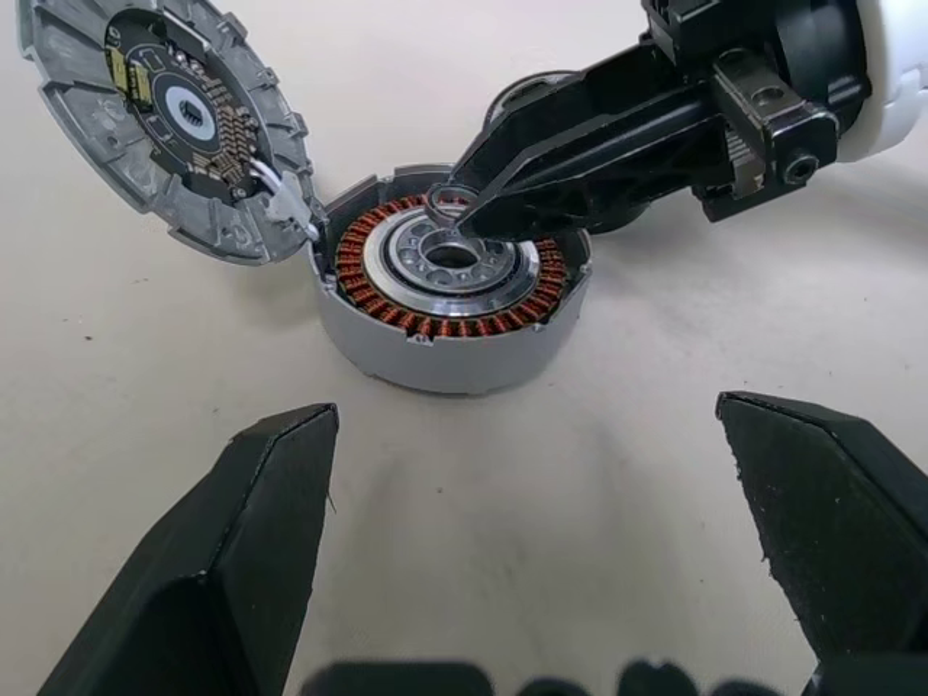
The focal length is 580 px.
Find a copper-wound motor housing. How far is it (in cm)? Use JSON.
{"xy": [442, 312], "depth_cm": 16.2}
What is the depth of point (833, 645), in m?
0.07
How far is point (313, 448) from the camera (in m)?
0.09
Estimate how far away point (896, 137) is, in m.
0.14
